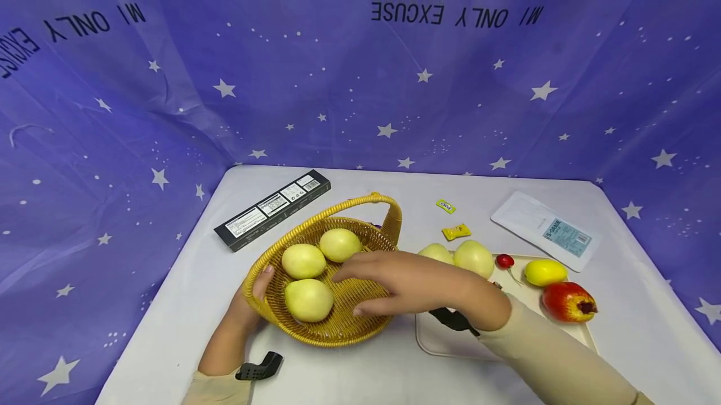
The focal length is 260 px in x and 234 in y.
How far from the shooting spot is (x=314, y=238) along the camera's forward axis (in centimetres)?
54.3

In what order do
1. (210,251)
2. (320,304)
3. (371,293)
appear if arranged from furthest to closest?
(210,251) > (371,293) > (320,304)

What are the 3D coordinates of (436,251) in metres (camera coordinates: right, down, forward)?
(0.146, 0.105, 0.513)

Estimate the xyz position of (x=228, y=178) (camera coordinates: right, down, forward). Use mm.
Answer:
(-361, -73, 717)

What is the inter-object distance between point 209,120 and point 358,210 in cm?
40.5

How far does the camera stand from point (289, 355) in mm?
449

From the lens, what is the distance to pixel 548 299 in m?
0.477

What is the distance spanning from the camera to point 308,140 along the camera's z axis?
2.145 feet

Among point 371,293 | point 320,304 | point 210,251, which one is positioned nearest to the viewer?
point 320,304

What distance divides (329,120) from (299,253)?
1.110 ft

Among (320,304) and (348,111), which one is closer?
(320,304)

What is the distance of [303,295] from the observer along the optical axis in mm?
432

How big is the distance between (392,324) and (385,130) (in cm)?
44.2

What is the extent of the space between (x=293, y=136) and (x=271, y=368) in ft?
1.726

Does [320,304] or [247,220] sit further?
[247,220]

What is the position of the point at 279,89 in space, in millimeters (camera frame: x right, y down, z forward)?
(-165, -252, 528)

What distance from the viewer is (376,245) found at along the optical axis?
547 mm

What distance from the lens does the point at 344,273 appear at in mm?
338

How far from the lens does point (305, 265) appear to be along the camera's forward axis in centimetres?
48.3

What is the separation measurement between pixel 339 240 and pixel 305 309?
0.490ft

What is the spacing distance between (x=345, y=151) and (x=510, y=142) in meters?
0.400

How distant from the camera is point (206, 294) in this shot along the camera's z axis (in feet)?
1.648
